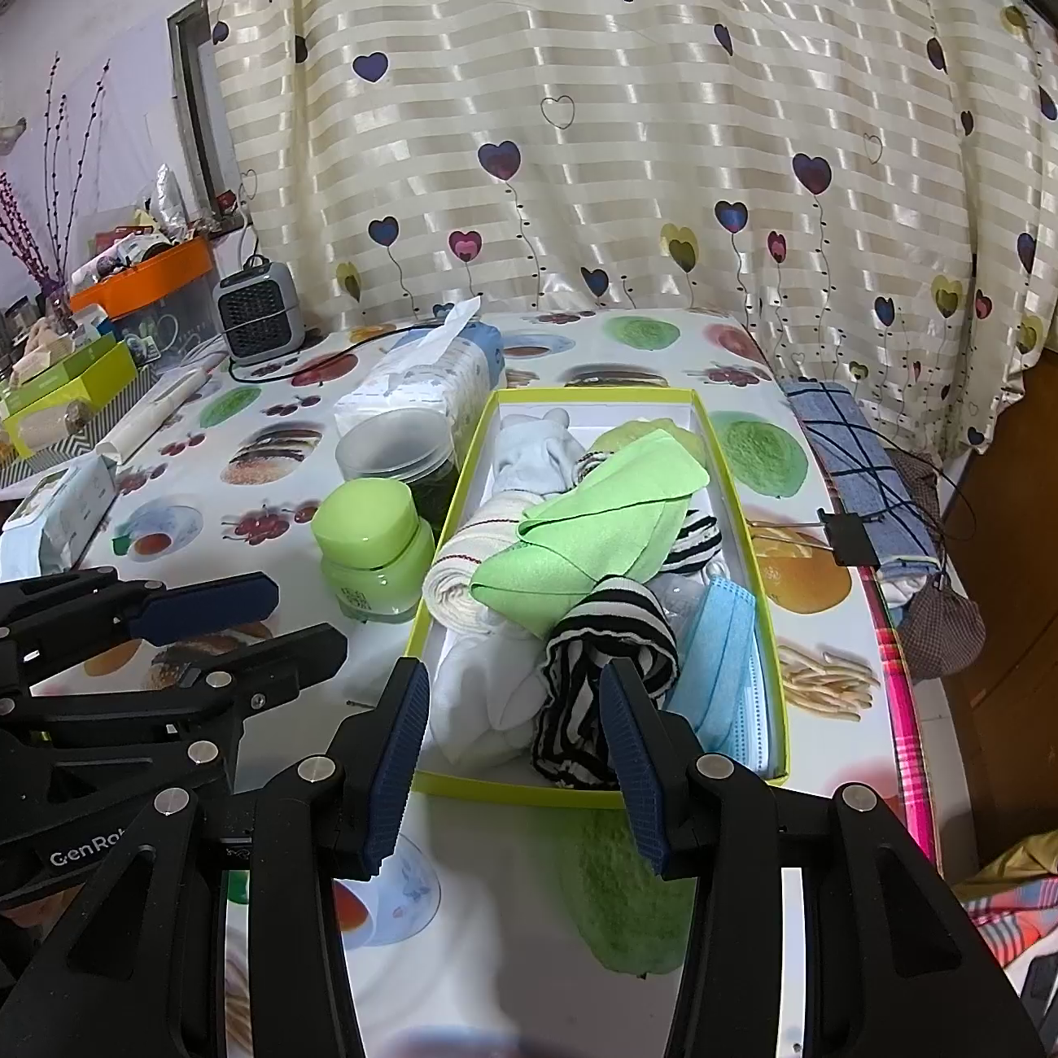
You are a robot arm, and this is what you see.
Pulling the blue face mask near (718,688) to centre it in the picture: is the trailing edge its right or left side?
Answer: Right
Splitting the photo down the middle, which half would be wrong to throw away if the blue face mask is needed, left or right?
Answer: Right
